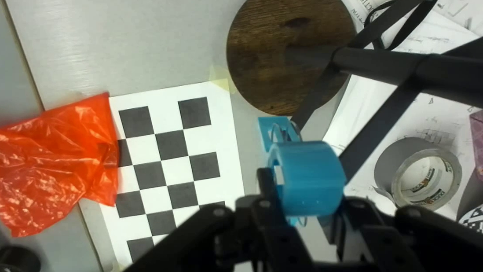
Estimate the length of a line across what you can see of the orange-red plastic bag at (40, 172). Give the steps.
True span ≈ 14.7 cm
Edge pixels: (27, 120), (54, 223)
Span in pixels = √((54 - 27)² + (223 - 120)²) = 106 px
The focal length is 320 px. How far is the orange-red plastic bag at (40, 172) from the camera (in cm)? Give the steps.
Depth = focal length · true span / span in pixels = 320 · 14.7 / 106 = 44.4 cm
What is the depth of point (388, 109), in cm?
14.9
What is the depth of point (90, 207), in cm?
47.4
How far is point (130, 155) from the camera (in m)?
0.454
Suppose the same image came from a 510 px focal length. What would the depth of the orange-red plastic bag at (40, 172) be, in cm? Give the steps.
Depth = focal length · true span / span in pixels = 510 · 14.7 / 106 = 70.7 cm
